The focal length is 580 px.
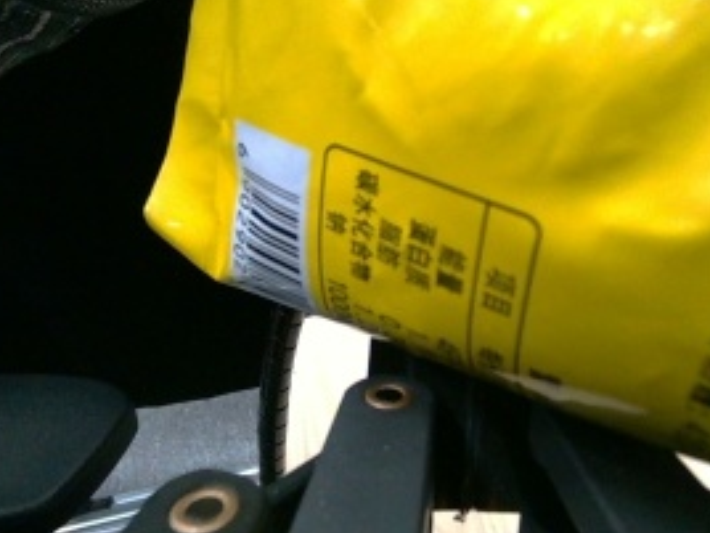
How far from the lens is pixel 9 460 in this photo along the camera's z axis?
0.260 metres

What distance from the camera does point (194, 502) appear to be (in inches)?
2.34

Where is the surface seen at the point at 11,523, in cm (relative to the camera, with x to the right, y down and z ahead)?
(-13.5, 10.1, 23.7)

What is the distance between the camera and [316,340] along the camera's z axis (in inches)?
15.44

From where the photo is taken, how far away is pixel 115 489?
1.237m

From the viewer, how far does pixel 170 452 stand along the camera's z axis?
1312 millimetres

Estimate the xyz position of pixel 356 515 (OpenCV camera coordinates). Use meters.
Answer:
(0.000, 0.024, 0.055)

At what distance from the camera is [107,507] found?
1.192 meters

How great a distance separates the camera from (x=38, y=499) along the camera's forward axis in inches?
9.50

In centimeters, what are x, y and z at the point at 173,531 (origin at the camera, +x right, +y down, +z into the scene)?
(-1.7, 2.5, 5.6)

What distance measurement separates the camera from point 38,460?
25.9 cm

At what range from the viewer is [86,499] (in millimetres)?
261
